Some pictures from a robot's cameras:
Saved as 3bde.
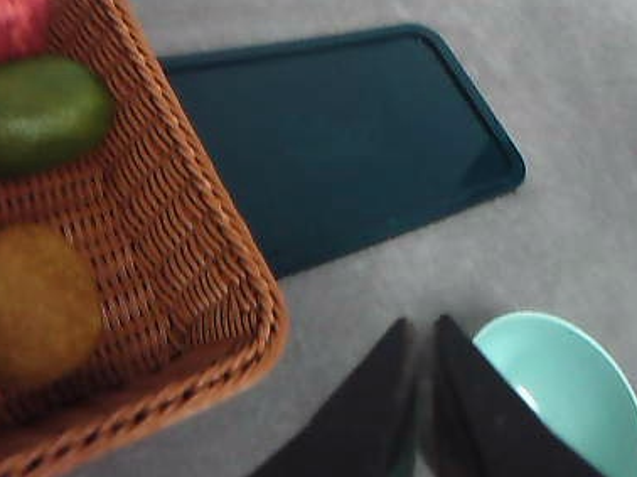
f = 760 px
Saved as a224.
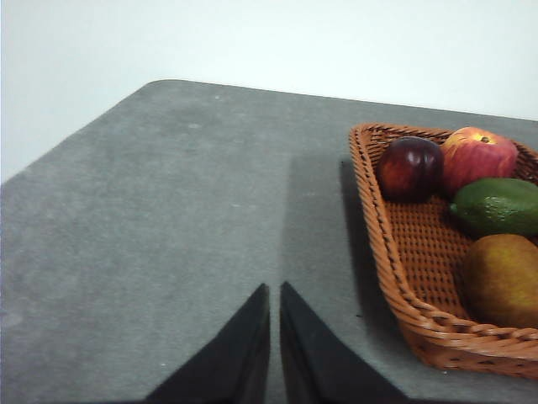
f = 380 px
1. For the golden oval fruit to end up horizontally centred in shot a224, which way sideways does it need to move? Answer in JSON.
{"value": "left"}
